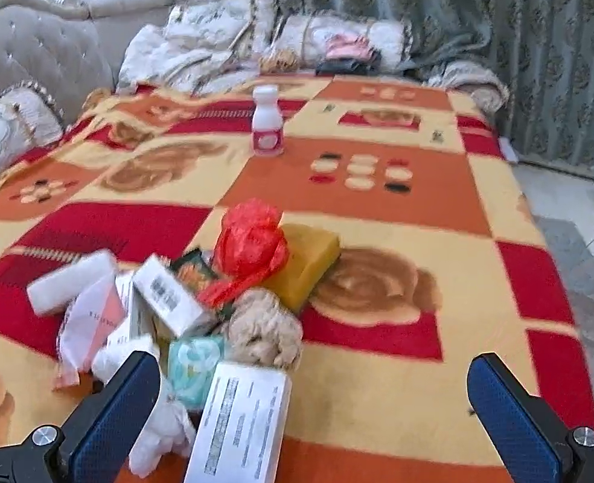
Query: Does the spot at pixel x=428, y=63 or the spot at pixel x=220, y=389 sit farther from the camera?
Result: The spot at pixel x=428, y=63
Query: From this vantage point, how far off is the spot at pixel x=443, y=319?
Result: 287 mm
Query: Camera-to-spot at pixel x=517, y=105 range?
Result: 1695 mm
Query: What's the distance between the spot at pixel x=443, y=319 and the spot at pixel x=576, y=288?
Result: 1016 mm
